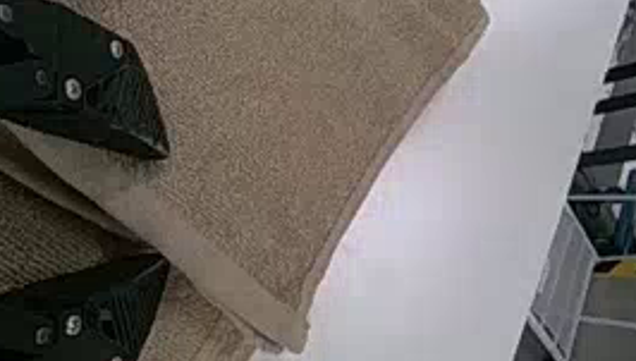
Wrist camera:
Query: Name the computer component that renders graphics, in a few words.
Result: The graphics processing unit (GPU)
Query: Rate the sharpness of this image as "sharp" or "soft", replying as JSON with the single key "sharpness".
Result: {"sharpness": "soft"}
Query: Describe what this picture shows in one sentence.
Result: Two black gripper fingers are positioned around the folded edge of a brown towel lying on a smooth white surface.
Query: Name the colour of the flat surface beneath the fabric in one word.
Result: White
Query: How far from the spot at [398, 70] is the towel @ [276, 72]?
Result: 8.3 centimeters
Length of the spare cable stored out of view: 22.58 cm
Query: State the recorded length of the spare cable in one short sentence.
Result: The spare cable is 22.58 cm long.
